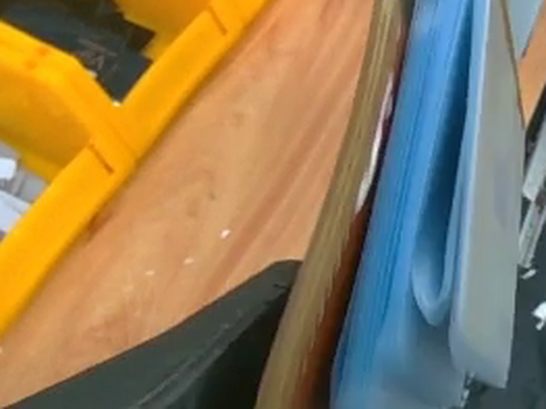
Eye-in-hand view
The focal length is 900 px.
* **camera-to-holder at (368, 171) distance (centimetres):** 11.2
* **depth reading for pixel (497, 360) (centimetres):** 11.3
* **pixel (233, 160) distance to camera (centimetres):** 56.7
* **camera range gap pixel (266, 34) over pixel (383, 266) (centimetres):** 51.3
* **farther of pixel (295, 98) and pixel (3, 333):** pixel (295, 98)
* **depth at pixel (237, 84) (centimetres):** 59.9
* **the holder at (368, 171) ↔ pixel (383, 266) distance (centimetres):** 1.2
